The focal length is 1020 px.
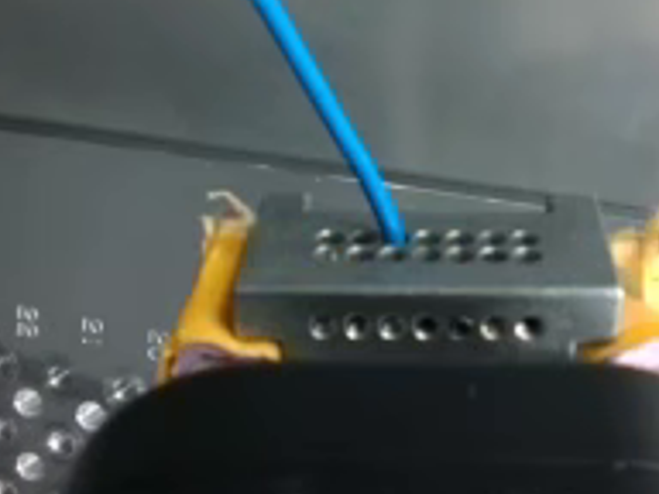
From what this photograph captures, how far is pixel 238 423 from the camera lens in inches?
3.29

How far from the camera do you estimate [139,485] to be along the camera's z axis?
0.260 ft

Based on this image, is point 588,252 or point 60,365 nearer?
point 588,252

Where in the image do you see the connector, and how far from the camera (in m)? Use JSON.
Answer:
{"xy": [420, 272], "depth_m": 0.115}

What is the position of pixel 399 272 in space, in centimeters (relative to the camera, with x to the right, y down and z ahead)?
(0.8, 0.3, 11.5)

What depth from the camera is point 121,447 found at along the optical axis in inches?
3.28

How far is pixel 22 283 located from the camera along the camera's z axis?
291 millimetres

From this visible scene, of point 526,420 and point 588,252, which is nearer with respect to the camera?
point 526,420

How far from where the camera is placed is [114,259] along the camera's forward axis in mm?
279

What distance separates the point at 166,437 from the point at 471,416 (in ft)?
0.079

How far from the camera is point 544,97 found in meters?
0.226

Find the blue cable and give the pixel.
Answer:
[266,8]

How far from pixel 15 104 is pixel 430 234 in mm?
184

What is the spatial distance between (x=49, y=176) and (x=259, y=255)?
17.2 centimetres

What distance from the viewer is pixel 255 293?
4.51 inches

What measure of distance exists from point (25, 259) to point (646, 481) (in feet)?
0.781

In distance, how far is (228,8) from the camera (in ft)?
0.810

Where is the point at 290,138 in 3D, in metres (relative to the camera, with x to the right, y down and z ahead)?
(-0.010, -0.026, 0.251)

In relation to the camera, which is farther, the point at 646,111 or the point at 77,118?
the point at 77,118
